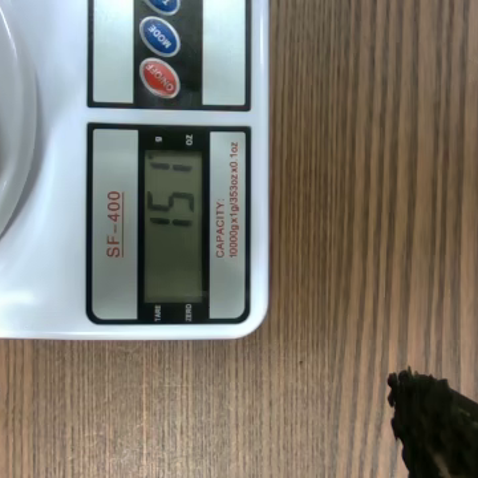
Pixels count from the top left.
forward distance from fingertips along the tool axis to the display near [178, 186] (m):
0.070
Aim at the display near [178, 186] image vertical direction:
up
